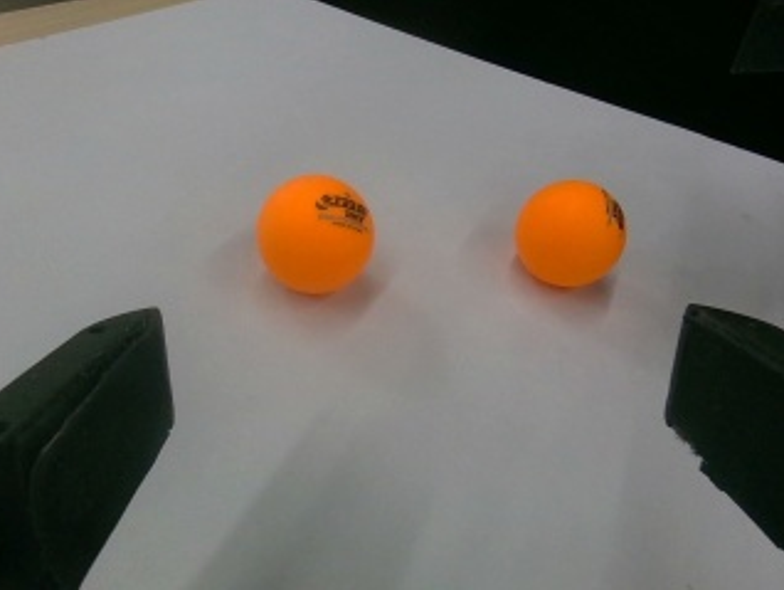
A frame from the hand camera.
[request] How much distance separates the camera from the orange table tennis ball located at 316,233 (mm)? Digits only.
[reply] 165
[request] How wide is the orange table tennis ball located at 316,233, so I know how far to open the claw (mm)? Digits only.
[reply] 37
